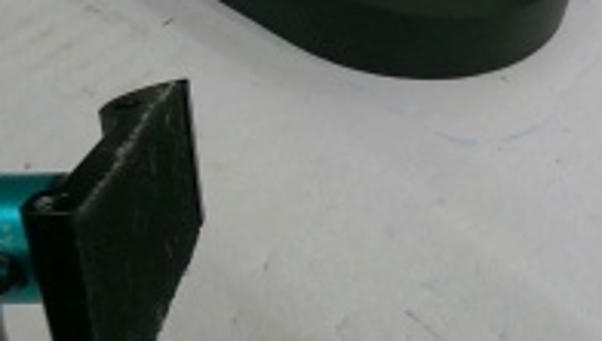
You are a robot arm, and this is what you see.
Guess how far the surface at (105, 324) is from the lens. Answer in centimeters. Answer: 8.0 centimeters.
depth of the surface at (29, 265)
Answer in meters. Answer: 0.083 meters.
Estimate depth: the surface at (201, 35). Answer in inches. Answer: 10.3 inches.
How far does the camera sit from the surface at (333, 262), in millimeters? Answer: 196 millimeters.
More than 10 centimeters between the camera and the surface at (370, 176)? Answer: Yep.
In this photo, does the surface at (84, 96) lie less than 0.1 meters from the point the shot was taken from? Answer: Nope.
